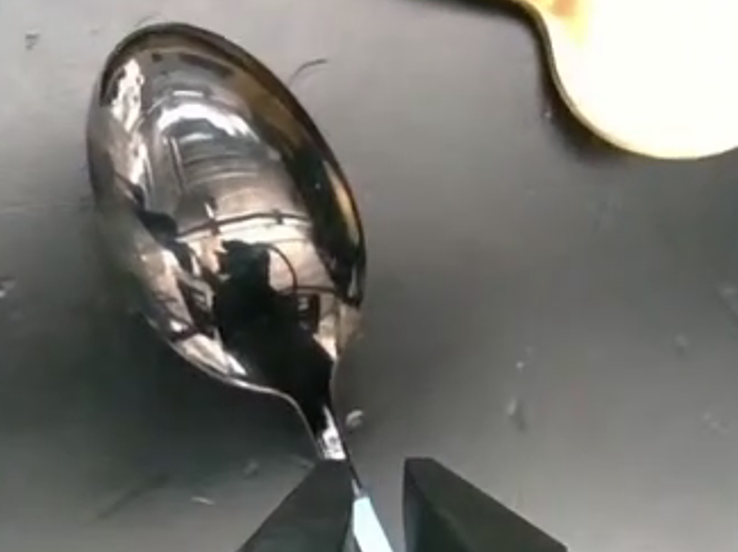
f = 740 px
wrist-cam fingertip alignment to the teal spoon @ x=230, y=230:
2.0 cm to the left and 3.8 cm up.
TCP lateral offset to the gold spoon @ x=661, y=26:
4.6 cm to the right.
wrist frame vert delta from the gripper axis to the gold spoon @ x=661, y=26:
6.6 cm up.
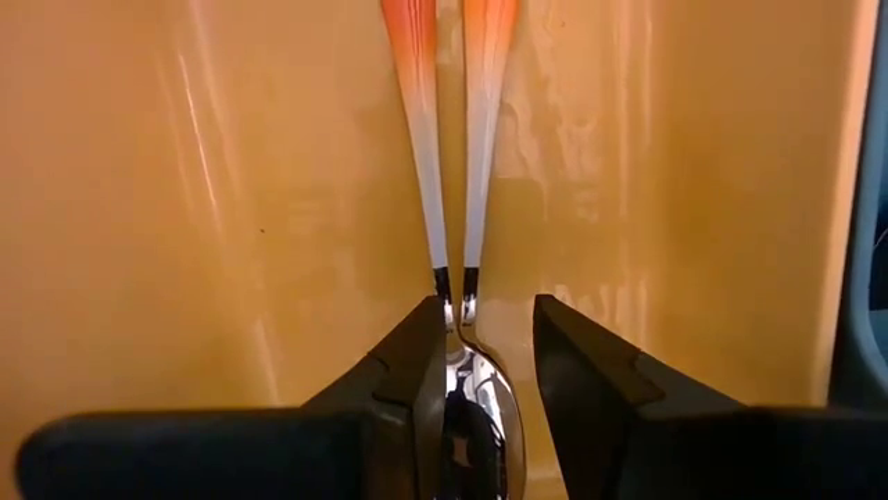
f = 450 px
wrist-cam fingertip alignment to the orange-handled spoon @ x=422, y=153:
1.6 cm to the left and 3.9 cm up.
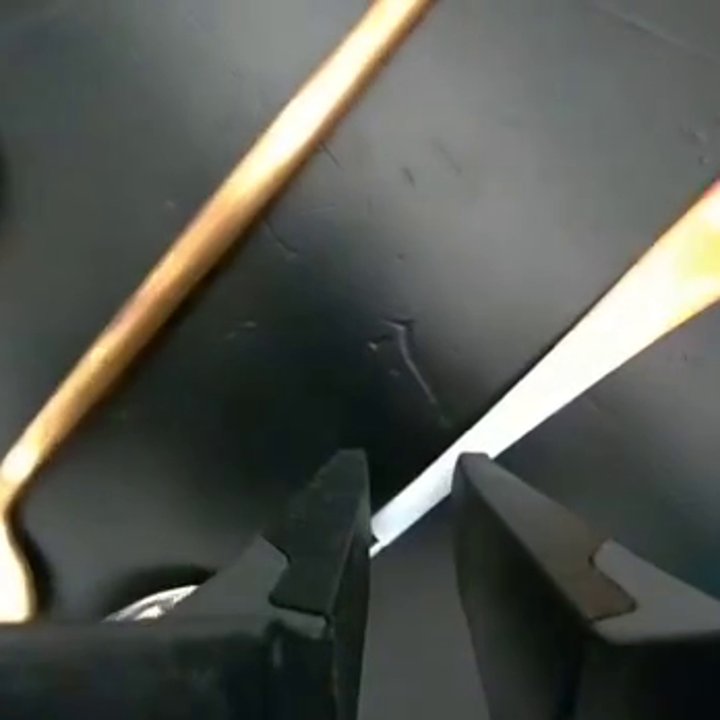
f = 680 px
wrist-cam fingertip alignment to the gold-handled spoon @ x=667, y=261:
3.9 cm to the right and 3.4 cm up.
